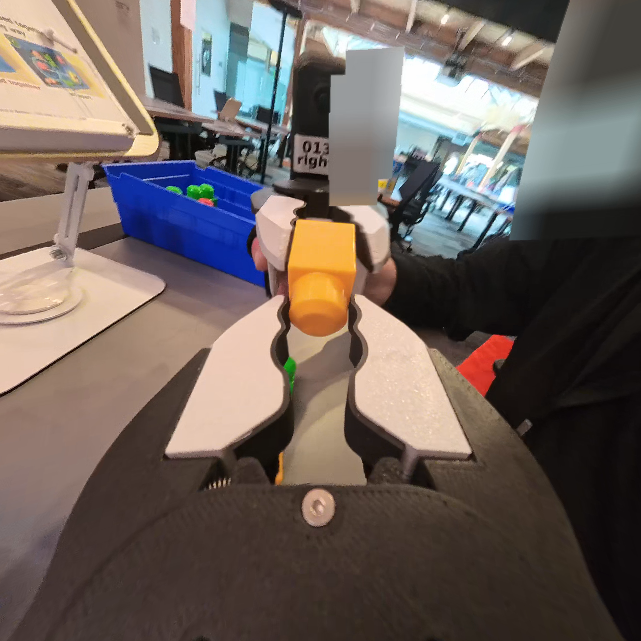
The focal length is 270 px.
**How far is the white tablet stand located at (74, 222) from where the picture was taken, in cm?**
31

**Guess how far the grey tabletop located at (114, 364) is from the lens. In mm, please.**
259

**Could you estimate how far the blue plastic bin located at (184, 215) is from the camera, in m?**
0.39

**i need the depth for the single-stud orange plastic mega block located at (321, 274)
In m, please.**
0.12

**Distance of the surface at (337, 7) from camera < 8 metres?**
Yes.

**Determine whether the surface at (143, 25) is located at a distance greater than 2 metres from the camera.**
Yes.

